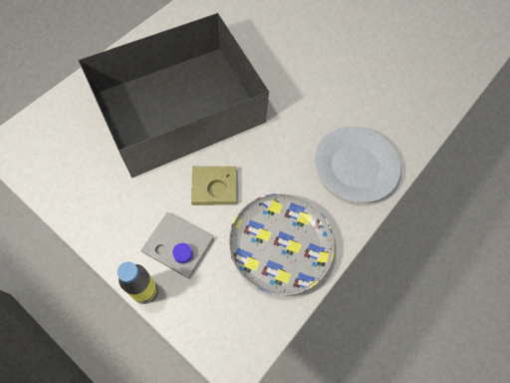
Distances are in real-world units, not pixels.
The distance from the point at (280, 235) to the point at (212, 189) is 166 millimetres.
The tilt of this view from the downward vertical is 25°.
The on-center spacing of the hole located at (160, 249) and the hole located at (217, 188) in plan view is 161 millimetres.
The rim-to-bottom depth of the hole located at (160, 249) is 10 millimetres.
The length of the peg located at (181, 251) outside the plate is 20 millimetres.
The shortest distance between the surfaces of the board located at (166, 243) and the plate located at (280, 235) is 32 millimetres.
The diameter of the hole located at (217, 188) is 39 millimetres.
